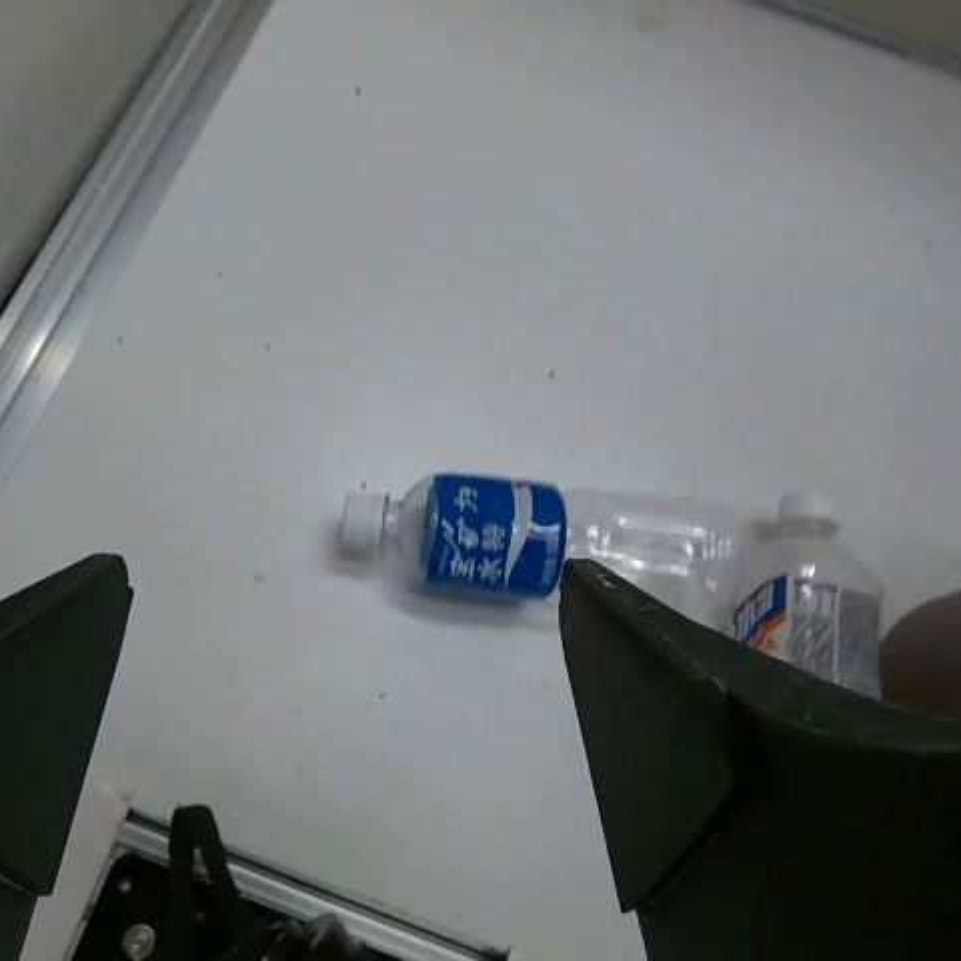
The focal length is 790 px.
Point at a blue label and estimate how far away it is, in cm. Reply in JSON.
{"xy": [495, 529], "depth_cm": 39.4}
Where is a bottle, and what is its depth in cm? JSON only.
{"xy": [807, 611], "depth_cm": 39.6}
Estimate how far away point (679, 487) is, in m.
0.480
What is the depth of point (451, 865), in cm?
40.5
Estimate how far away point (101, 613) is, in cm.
13.7
